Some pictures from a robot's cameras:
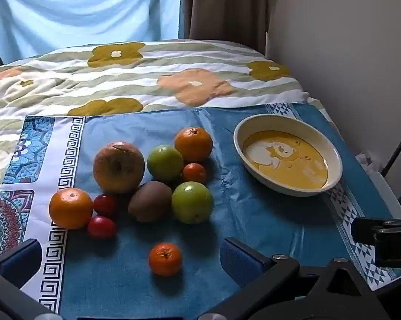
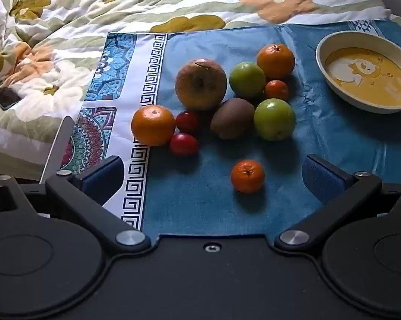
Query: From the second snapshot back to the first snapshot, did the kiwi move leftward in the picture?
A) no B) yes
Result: B
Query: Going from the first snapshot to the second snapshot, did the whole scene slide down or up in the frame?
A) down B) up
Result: B
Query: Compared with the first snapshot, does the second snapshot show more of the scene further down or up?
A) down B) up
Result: A
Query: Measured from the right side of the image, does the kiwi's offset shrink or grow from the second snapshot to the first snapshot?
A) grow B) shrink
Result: A
